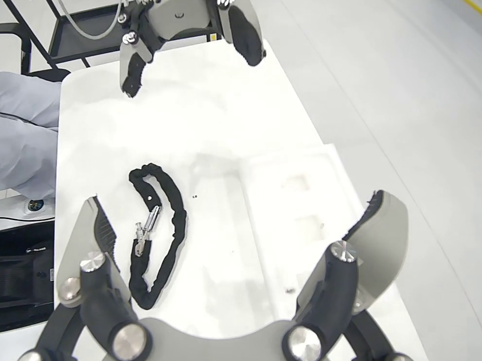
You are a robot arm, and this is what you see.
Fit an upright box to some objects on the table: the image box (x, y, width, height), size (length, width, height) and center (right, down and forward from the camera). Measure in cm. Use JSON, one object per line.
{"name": "black chain lock", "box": [129, 163, 58, 146], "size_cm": [26.5, 10.7, 2.2], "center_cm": [-15.4, 9.1, 43.2]}

